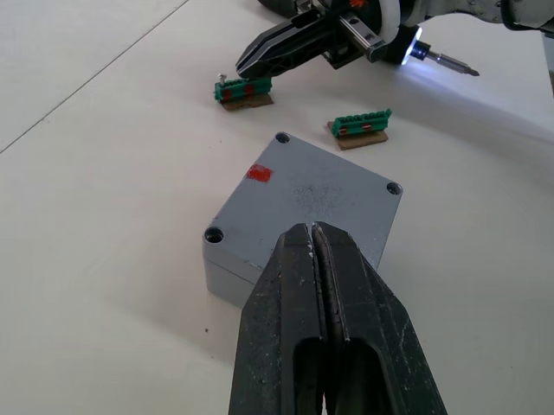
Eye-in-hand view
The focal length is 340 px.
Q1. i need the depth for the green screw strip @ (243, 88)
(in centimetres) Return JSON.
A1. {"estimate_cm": 25}

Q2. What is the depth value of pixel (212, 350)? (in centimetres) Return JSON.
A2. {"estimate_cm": 16}

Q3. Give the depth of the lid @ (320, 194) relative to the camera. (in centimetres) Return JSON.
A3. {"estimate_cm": 16}

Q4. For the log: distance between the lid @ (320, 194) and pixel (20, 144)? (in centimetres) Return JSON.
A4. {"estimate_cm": 19}

